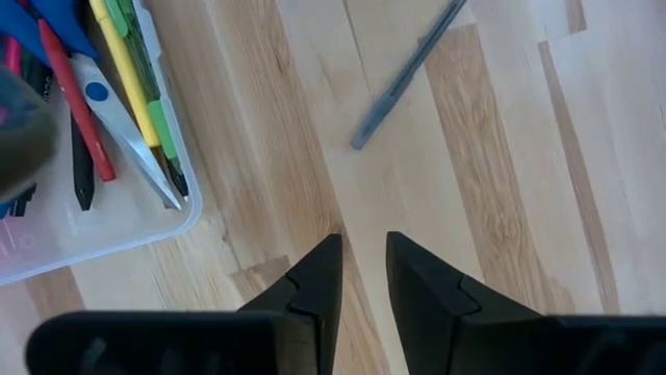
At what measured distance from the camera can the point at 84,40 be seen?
0.19m

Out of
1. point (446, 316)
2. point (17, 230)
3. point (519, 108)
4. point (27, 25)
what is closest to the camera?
point (446, 316)

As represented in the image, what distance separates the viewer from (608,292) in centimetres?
26.7

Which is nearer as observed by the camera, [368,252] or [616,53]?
[368,252]

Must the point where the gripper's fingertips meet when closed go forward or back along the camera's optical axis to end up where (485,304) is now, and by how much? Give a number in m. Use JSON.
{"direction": "back", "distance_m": 0.048}

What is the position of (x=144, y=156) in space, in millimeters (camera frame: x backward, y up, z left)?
(-201, 21, 115)

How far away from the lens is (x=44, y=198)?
0.669 ft

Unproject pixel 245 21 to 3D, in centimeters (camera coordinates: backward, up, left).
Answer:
(-21.9, 11.1, 5.9)

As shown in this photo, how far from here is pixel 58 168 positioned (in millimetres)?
204

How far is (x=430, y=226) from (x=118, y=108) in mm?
215

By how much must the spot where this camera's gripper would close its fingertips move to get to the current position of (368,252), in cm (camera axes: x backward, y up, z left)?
(-12.8, -2.4, -1.4)

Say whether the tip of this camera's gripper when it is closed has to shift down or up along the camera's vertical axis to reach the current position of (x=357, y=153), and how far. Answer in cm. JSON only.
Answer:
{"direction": "up", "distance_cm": 4.5}

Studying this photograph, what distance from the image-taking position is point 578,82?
0.26 metres

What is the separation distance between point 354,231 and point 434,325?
0.553 feet

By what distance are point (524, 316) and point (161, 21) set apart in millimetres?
247

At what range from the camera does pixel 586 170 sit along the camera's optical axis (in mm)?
259

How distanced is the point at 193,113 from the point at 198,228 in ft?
0.25

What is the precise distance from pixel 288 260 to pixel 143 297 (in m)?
0.10

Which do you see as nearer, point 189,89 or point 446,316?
point 446,316

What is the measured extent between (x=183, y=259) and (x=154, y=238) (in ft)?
0.07

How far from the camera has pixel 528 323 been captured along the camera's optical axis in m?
0.04

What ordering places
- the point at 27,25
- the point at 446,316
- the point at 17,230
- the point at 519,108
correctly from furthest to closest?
the point at 519,108
the point at 17,230
the point at 27,25
the point at 446,316

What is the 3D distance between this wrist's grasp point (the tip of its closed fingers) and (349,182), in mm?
126

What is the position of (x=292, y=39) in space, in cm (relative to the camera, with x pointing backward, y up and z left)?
(-22.4, 10.2, 2.8)

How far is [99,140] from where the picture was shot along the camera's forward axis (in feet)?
0.64

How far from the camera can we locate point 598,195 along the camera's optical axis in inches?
10.30
